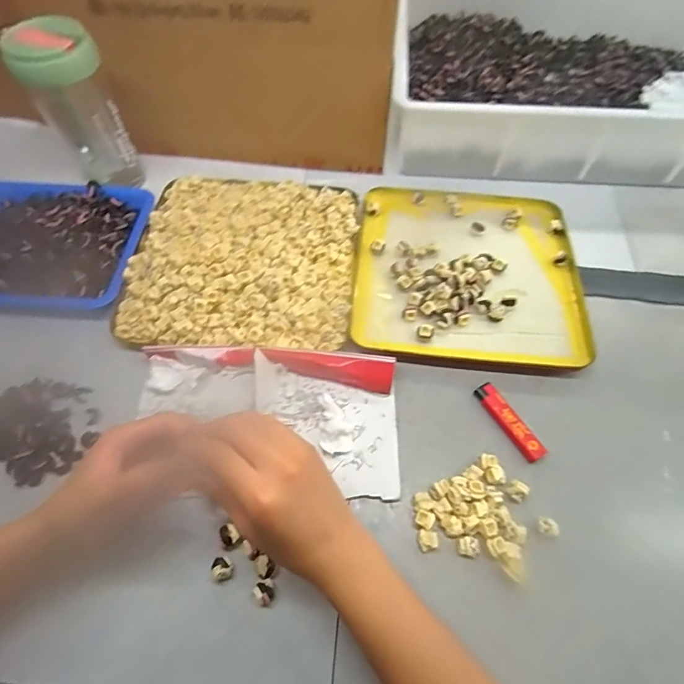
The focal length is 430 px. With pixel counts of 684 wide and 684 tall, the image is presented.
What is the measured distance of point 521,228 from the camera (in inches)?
20.08

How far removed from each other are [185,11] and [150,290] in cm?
30.7

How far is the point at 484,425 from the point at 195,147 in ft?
1.66

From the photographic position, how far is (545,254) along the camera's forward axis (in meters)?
0.49

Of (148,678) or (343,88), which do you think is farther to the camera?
(343,88)

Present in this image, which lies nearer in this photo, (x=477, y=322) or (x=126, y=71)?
(x=477, y=322)

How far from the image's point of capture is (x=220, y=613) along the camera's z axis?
0.32 metres

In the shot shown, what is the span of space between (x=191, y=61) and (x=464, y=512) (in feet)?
1.83

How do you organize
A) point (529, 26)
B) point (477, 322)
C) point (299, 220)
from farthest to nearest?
point (529, 26) → point (299, 220) → point (477, 322)

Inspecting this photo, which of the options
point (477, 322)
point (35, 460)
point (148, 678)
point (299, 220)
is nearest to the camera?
point (148, 678)

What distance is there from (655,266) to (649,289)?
0.04 meters

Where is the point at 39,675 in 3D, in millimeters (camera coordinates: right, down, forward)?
(-207, 229, 295)

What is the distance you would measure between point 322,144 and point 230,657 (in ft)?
1.78

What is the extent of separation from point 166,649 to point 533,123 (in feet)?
1.99

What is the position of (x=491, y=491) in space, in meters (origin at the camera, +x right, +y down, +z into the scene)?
(0.124, 0.124, 0.358)

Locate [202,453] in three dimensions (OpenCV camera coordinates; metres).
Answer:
(-0.086, 0.069, 0.266)

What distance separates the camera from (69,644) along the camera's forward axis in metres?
0.30

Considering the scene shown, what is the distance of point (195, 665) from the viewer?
30.9 centimetres

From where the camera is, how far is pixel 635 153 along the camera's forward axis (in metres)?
0.51

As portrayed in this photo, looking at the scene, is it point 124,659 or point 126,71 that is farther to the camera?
point 126,71

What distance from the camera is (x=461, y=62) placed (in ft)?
2.11

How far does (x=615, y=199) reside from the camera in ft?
1.75

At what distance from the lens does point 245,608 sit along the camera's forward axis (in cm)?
32.4
